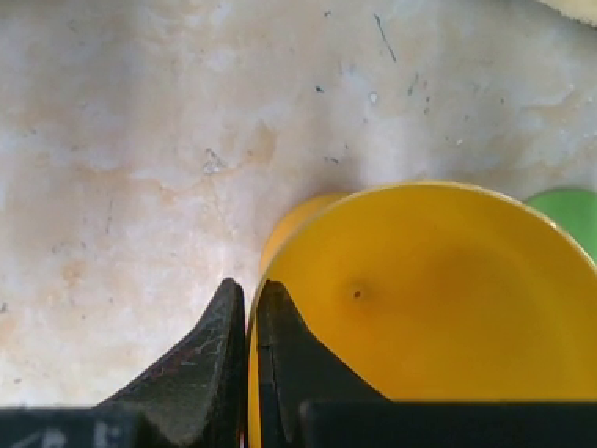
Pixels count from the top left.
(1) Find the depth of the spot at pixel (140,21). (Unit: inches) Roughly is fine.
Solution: 11 inches
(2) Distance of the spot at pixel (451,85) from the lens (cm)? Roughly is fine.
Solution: 29 centimeters
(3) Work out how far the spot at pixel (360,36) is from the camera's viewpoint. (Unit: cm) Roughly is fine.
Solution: 29 centimeters
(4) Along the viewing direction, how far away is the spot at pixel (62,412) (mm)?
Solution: 34 millimeters
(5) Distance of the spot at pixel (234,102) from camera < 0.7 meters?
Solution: yes
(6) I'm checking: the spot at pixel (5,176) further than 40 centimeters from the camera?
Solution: no
